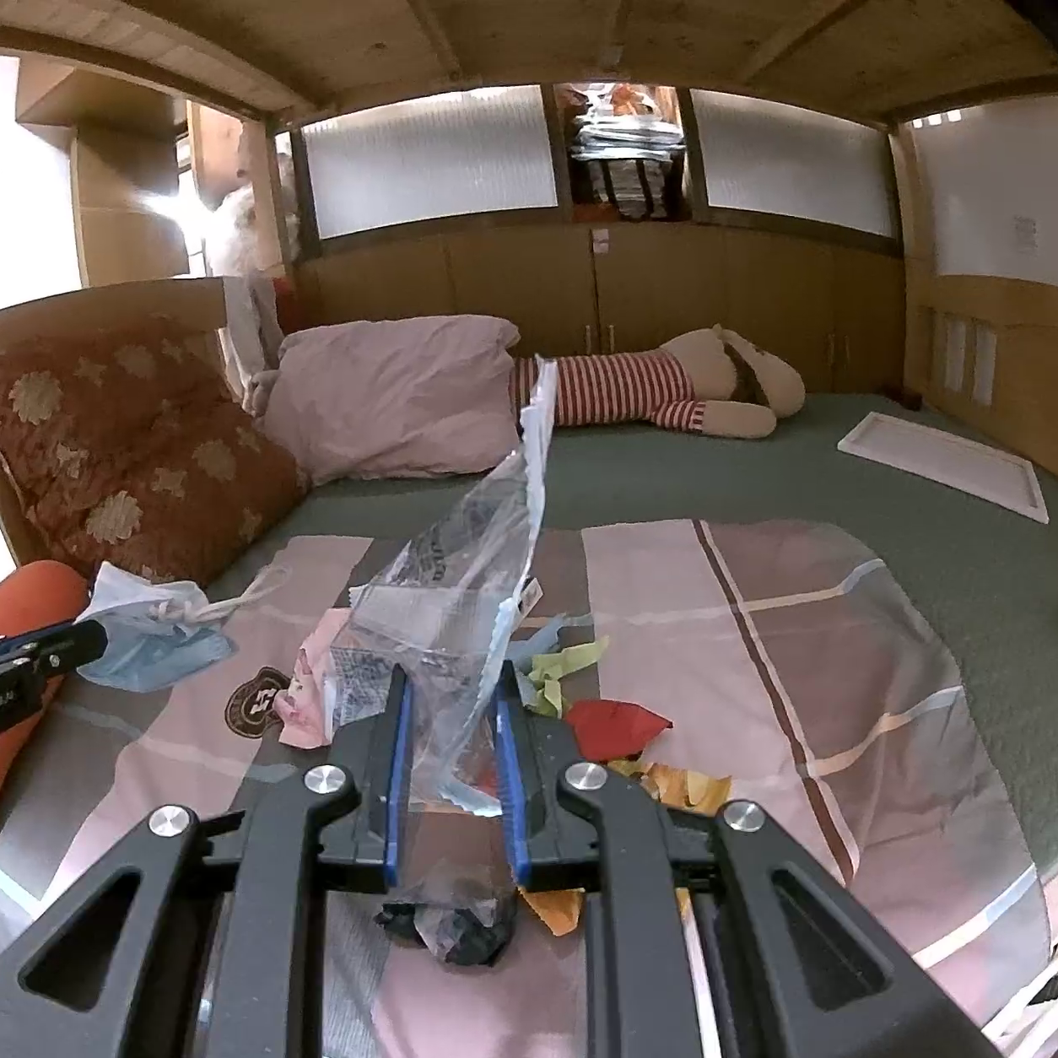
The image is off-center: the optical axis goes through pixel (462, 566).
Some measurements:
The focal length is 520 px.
Give the striped plush toy's coordinates in the camera frame, in millimetres, with axes x right, y down, z forward.
=> (519, -346, 963)
